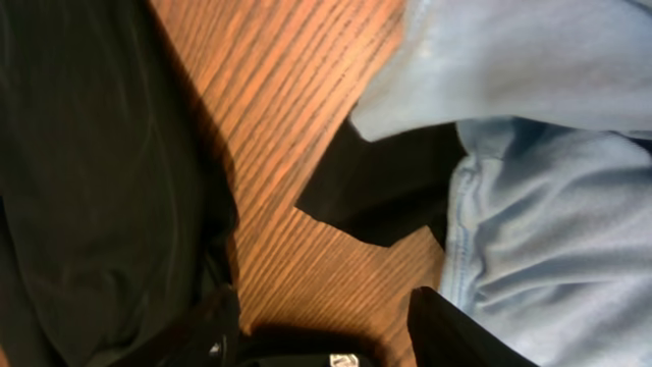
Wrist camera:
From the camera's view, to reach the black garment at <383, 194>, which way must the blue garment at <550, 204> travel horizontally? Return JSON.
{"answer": "left"}
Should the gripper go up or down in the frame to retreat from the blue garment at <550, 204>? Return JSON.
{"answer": "down"}
